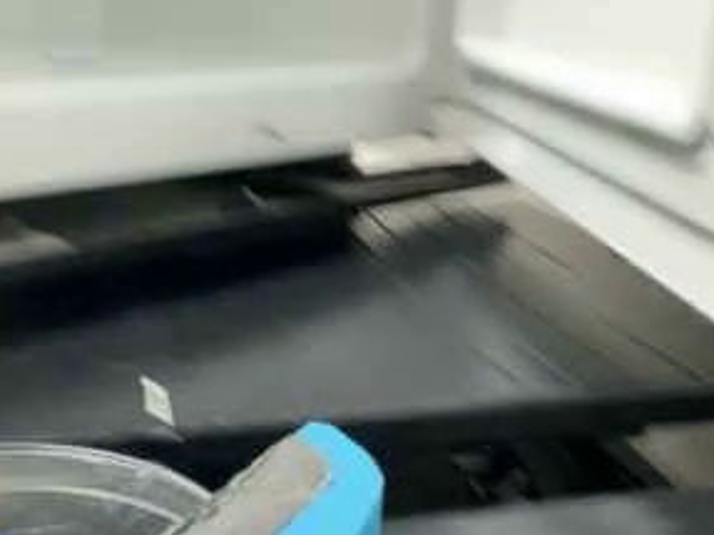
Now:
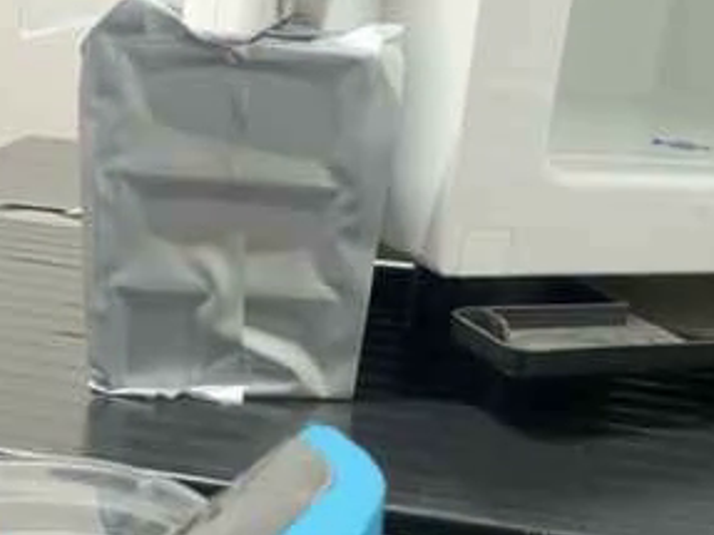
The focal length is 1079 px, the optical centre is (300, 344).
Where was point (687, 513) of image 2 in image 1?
[46, 406]
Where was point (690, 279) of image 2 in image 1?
[97, 191]
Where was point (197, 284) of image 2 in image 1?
out of view
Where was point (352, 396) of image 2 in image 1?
out of view
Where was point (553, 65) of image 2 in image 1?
out of view
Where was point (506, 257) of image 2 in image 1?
out of view
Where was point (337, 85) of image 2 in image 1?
out of view
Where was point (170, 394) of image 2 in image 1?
out of view
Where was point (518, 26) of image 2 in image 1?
out of view
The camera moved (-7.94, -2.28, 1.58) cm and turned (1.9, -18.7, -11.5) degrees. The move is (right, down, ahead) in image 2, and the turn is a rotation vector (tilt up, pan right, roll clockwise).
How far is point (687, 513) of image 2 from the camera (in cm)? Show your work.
In image 1: (46, 406)
Lens distortion: small
Without the rotation = (46, 406) rotated by (-1.9, 18.7, 11.5) degrees = (390, 424)
Disparity in x = 390 - 687 = -297 px
Pixels from centre = 390 - 300 = 90 px
Depth = (focal length * move right - pixels from centre * move ahead) / disparity = (1079 * (-7.94) - 90 * 1.58) / (-297) = (-8567.26 - 142.2) / (-297) = -8709.46 / (-297) = 29.3 cm
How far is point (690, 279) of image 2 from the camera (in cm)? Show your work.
In image 1: (97, 191)
Lens distortion: small
Without the rotation = (97, 191) rotated by (-1.9, 18.7, 11.5) degrees = (481, 226)
Disparity in x = 481 - 690 = -209 px
Pixels from centre = 481 - 300 = 181 px
Depth = (focal length * move right - pixels from centre * move ahead) / disparity = (1079 * (-7.94) - 181 * 1.58) / (-209) = (-8567.26 - 285.98) / (-209) = -8853.24 / (-209) = 42.4 cm
